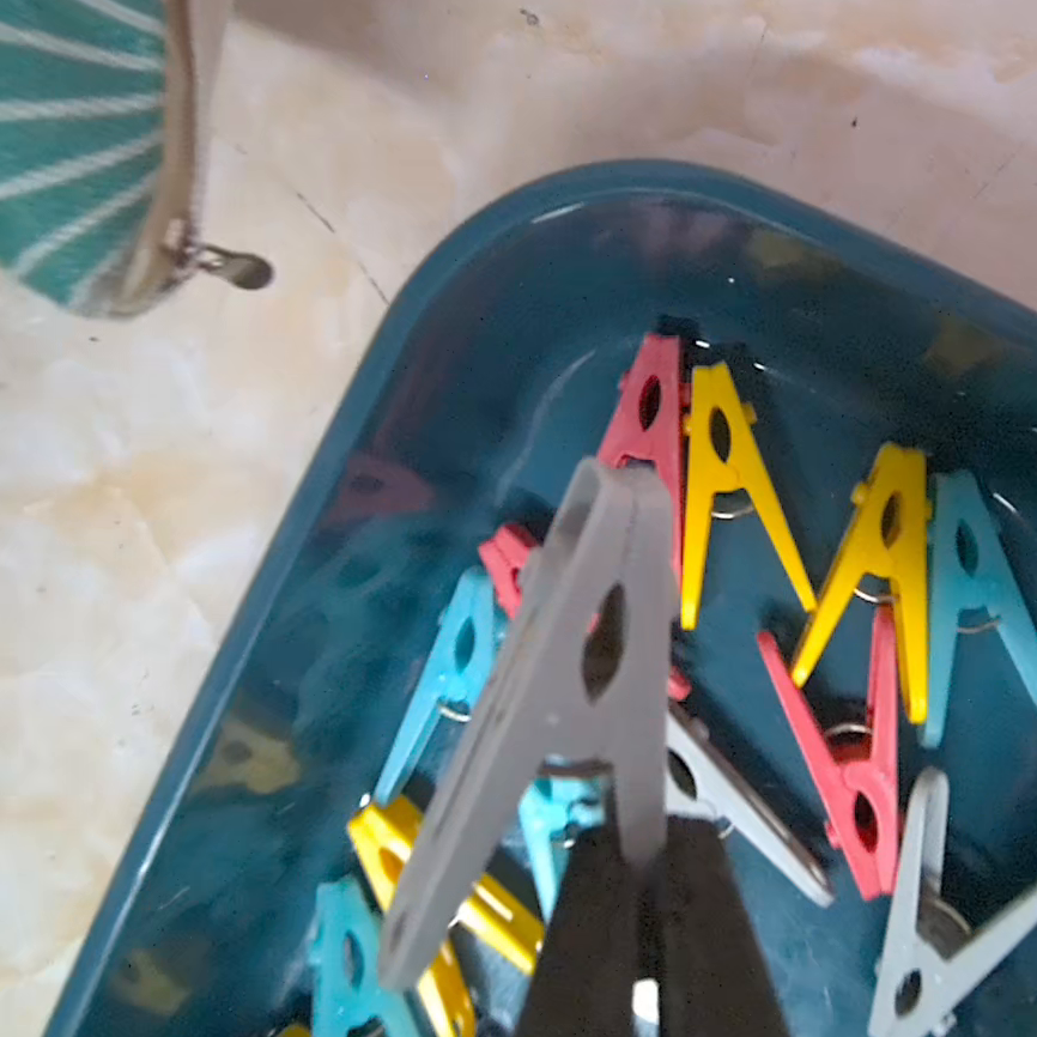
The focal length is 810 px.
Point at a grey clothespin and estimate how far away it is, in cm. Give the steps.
Location: (577, 692)
Edges: (474, 711), (663, 788)
Size in pixels = √((663 - 474)² + (788 - 711)²) = 204 px
True size ≈ 2.4 cm
Distance = focal length × true size / size in pixels = 810 × 2.4 / 204 = 9.5 cm
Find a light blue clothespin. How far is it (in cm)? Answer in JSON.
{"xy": [969, 587], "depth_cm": 17.9}
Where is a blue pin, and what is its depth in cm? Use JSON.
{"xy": [346, 996], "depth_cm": 18.5}
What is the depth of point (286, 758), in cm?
17.2
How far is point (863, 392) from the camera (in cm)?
18.8
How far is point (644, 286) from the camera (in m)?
0.18
